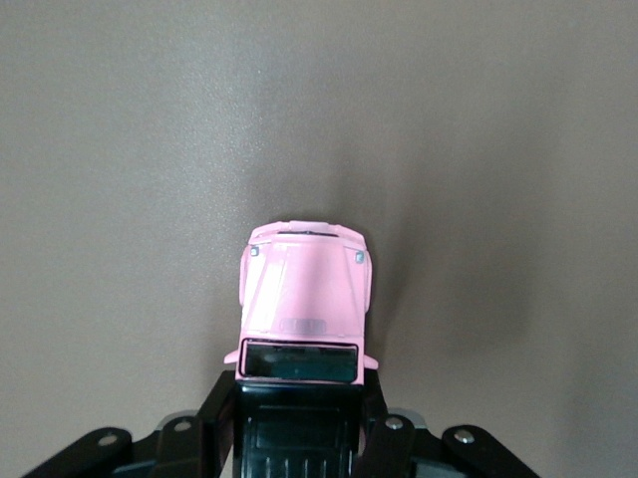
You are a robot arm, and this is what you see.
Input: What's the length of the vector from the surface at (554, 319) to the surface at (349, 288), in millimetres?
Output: 106 millimetres
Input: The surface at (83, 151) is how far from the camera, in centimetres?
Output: 16.2 centimetres
